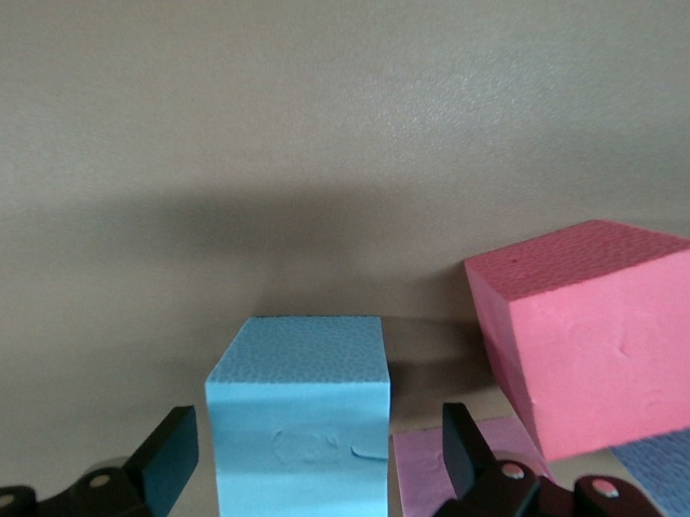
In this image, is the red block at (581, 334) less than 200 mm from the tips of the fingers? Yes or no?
yes
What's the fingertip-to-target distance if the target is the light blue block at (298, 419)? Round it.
about 3 cm
